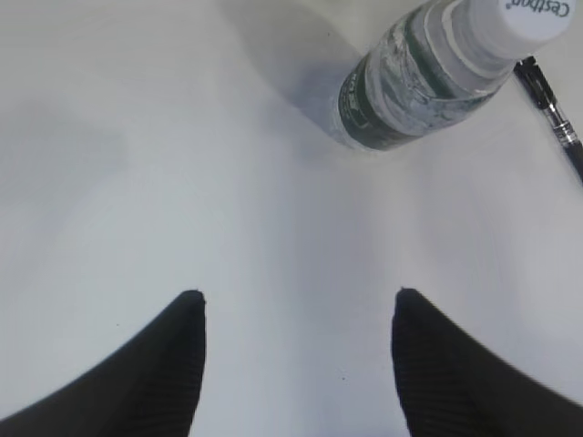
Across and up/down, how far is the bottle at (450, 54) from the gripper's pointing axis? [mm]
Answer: right by 60 millimetres / up by 64 millimetres
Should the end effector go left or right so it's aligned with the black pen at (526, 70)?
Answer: right
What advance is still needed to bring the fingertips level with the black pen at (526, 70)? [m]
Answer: about 0.251 metres
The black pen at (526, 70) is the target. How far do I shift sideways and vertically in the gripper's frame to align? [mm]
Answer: right by 171 millimetres / up by 45 millimetres
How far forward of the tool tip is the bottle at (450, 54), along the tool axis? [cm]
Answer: about 8.7 centimetres
